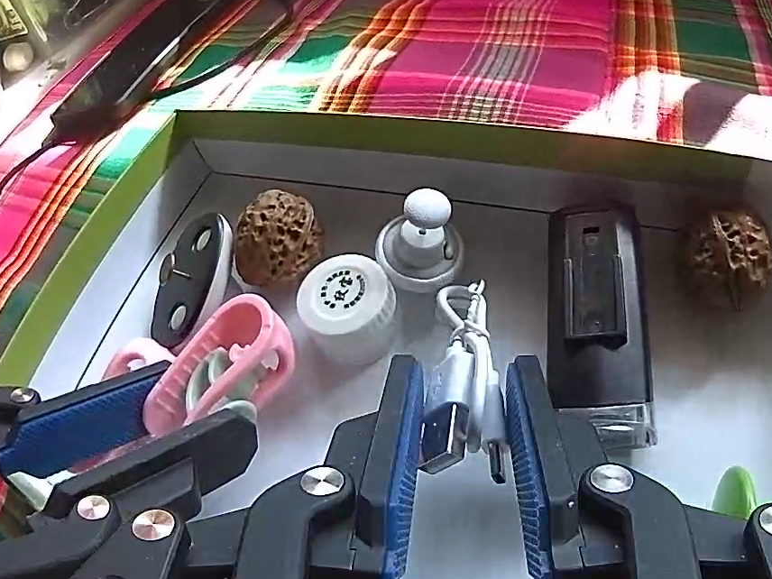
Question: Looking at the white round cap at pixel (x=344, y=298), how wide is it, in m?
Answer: 0.027

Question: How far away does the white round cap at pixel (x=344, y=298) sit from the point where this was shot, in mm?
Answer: 146

